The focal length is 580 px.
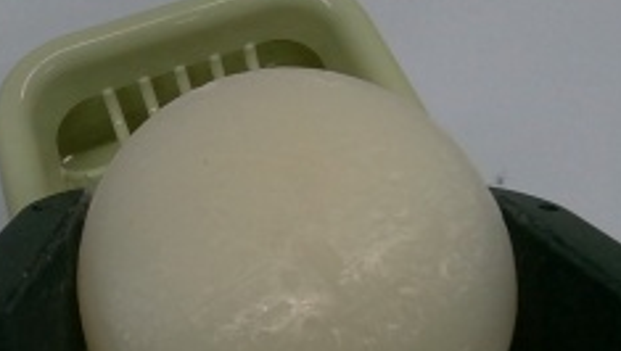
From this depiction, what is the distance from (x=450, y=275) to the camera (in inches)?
3.07

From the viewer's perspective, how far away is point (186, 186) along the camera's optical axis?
78 mm

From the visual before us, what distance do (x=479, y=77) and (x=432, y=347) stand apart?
10.7 centimetres

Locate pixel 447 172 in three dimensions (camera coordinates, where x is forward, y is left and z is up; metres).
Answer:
(0.086, -0.019, 0.000)

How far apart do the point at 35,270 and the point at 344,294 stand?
39 mm

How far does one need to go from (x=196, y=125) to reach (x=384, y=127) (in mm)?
27

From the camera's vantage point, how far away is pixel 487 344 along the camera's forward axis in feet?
0.26

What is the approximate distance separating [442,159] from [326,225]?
22 mm

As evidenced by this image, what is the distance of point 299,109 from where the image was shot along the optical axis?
86 mm

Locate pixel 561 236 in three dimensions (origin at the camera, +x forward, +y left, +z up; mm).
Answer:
(86, -34, -9)

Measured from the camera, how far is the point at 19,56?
0.500 ft

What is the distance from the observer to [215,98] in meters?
0.09

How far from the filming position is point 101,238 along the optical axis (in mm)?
77

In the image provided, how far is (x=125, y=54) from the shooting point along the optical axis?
4.83 inches

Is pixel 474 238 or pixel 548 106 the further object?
pixel 548 106

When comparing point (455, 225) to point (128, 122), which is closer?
point (455, 225)

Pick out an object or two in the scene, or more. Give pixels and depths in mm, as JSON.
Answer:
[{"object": "pale green slotted dish", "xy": [220, 22], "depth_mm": 128}, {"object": "round cream-white ball", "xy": [297, 278], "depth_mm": 72}]

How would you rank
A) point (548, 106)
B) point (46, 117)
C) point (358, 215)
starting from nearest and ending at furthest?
point (358, 215), point (46, 117), point (548, 106)
